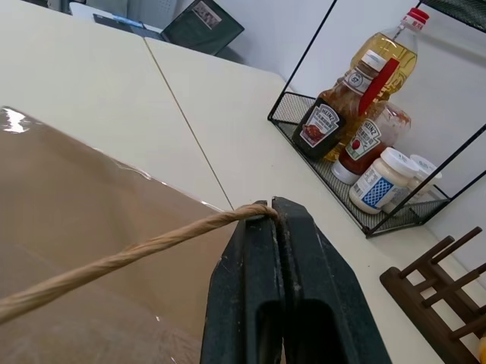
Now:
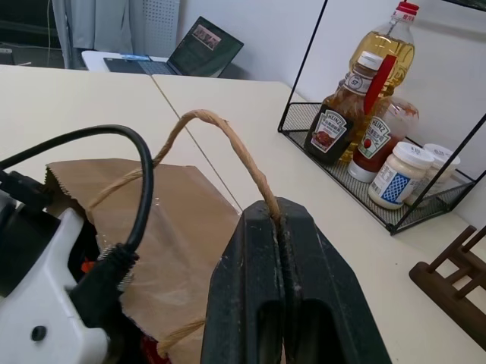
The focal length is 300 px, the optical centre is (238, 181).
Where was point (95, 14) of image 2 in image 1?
out of view
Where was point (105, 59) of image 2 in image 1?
[94, 15]
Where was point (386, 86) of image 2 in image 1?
[382, 91]
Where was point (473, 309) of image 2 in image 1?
[437, 320]
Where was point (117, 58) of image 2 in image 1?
[108, 17]
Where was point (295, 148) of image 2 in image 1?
[283, 139]
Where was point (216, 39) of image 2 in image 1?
[216, 19]
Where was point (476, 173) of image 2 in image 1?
[452, 191]
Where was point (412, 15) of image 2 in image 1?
[422, 23]
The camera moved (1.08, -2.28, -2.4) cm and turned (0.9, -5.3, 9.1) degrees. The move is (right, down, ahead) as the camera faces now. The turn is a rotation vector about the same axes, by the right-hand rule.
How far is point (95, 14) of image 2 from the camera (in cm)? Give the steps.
Same point in image 1: out of view, so can't triangulate
Estimated depth ≈ 115.1 cm
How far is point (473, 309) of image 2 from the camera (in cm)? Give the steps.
Same point in image 1: (437, 320)
Lens distortion: small
Corrected for the turn = (437, 320) rotated by (-0.9, 5.3, -9.1) degrees = (503, 298)
Disparity in x = 503 − 473 = 30 px
Pixels from centre = 503 − 238 = 265 px
Depth = (focal length × move right − pixels from centre × move ahead) / disparity = (300 × 1.08 − 265 × (-2.4)) / 30 = (324 − (-636)) / 30 = 960 / 30 = 32.0 cm
